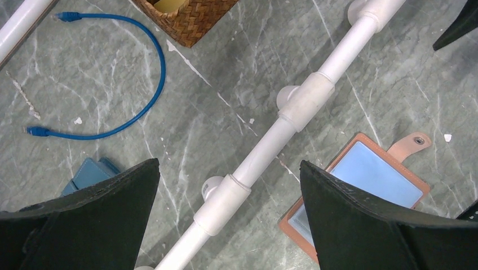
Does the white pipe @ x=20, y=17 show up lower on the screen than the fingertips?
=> no
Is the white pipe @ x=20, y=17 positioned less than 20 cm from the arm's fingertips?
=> no
